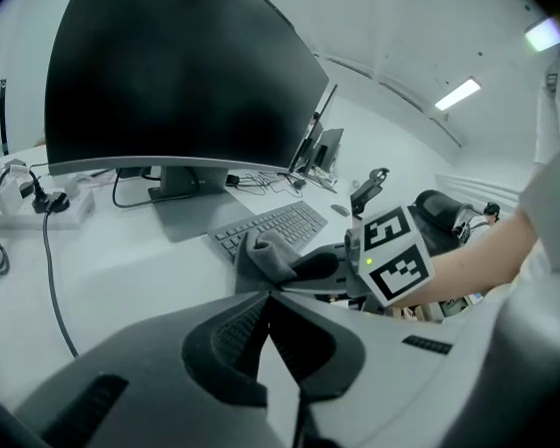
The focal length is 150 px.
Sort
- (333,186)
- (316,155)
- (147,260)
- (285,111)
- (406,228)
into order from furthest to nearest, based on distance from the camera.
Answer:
1. (333,186)
2. (316,155)
3. (285,111)
4. (147,260)
5. (406,228)

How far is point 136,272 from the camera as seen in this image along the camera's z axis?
15.0 cm

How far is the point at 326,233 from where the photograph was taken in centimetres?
49.0

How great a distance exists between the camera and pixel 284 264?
0.219 m

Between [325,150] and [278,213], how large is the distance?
0.953m

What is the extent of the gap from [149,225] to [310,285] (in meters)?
0.286

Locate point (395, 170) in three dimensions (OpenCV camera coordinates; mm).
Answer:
(2679, -1209, 2921)

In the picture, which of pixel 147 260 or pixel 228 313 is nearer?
pixel 228 313

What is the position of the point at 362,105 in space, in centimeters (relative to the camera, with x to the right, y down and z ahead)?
(197.3, -271.5, 271.8)

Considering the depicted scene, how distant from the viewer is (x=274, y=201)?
1.776 feet

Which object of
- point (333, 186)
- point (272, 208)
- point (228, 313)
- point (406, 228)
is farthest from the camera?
point (333, 186)

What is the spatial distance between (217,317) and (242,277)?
0.150 meters

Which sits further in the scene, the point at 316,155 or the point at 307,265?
the point at 316,155

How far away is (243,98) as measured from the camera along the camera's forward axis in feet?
0.702

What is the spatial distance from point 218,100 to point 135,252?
0.274m

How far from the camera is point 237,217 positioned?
34.7 centimetres

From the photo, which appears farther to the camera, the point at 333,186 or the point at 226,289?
the point at 333,186

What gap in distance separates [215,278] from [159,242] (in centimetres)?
11.2

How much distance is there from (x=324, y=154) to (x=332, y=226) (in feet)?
2.606

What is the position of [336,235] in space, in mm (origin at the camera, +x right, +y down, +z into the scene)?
(198, 42, 511)

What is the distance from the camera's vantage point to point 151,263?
0.562 ft

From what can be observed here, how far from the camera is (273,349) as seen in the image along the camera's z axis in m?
0.175

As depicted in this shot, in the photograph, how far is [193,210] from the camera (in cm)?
29.5
